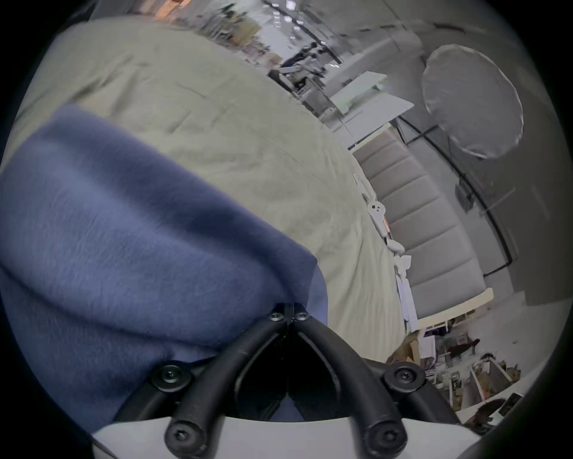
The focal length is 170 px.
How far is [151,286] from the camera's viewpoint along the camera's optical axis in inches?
2.66

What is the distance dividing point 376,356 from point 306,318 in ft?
0.731

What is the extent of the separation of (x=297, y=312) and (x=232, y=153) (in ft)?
0.541

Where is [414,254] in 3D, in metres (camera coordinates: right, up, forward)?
(0.563, -0.108, 0.611)

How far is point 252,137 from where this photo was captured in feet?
0.701

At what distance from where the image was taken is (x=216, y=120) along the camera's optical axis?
171mm

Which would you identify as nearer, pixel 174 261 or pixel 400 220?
pixel 174 261

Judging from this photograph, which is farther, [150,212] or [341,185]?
[341,185]

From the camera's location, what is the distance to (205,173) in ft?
0.428

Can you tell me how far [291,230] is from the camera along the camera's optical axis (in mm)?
184

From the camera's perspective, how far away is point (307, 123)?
1.786 ft

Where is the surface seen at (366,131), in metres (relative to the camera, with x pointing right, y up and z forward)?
(1.317, 1.639, 2.315)

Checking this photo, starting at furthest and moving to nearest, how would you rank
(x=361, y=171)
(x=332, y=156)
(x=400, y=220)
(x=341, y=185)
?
(x=361, y=171), (x=400, y=220), (x=332, y=156), (x=341, y=185)

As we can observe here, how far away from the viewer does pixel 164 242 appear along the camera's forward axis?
3.20 inches

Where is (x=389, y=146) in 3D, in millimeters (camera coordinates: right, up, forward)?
(637, 520, 845)

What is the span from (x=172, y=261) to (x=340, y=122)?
3.959 m

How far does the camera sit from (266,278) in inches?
4.36

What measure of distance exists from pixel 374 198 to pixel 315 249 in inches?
28.99

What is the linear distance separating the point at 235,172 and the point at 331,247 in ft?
0.525

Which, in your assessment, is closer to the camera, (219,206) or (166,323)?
(166,323)

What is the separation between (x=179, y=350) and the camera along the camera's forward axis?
6.5 centimetres

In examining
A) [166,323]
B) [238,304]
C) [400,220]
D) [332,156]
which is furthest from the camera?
[400,220]

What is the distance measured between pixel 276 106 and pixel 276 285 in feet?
1.506
